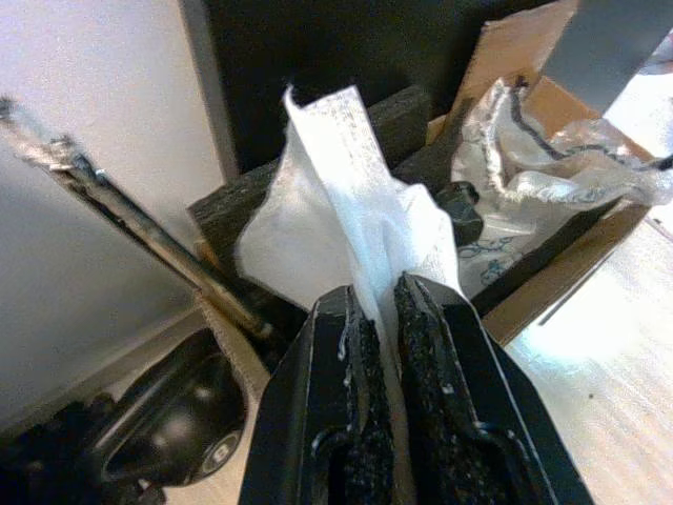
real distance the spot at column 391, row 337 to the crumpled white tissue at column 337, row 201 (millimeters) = 33
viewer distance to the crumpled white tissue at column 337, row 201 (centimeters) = 9.8
